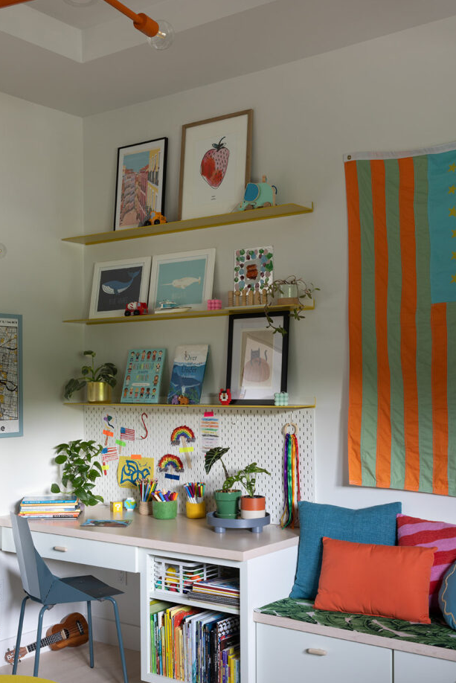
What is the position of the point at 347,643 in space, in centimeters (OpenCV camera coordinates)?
(43, 108, 276)

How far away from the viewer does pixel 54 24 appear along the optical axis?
3.51m

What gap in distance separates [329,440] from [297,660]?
946mm

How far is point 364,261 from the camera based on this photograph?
3343 mm

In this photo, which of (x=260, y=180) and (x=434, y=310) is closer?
(x=434, y=310)

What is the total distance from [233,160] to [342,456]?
147 cm

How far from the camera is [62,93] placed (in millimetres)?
4019

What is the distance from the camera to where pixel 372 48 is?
3.38 m

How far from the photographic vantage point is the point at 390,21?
127 inches

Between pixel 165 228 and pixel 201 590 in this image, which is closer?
pixel 201 590

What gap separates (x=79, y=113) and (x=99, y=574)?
2.51 m

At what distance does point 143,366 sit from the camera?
4.04 metres

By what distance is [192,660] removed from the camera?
10.1 feet

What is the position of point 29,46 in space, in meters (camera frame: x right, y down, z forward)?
(-0.87, -1.29, 3.47)

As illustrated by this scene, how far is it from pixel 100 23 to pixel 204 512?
229cm

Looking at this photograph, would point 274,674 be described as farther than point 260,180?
No

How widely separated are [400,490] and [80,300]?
210 centimetres

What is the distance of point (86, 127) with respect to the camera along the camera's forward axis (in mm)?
4408

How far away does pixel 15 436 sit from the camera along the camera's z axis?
3.96 m

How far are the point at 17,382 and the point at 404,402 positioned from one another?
1.95 meters

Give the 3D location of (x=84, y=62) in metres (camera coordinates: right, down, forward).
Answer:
(-0.66, -1.27, 3.63)
